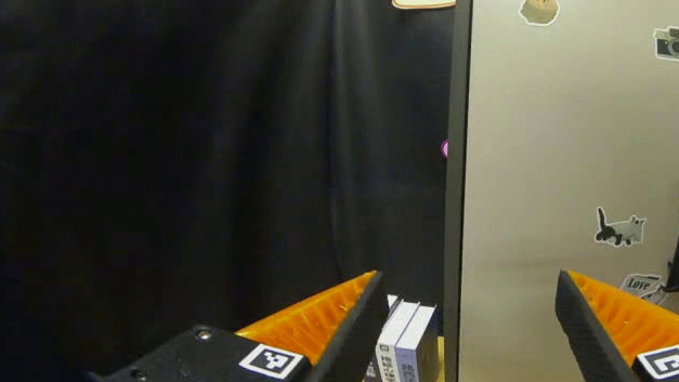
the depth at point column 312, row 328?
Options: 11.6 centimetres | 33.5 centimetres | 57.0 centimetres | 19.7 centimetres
11.6 centimetres
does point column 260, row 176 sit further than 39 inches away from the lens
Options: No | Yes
No
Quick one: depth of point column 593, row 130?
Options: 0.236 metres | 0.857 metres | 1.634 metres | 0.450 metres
0.236 metres
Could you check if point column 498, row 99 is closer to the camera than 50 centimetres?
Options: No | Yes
Yes
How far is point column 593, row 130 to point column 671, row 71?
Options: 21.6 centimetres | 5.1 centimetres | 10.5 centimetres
10.5 centimetres
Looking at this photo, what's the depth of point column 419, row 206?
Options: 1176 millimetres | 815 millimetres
815 millimetres
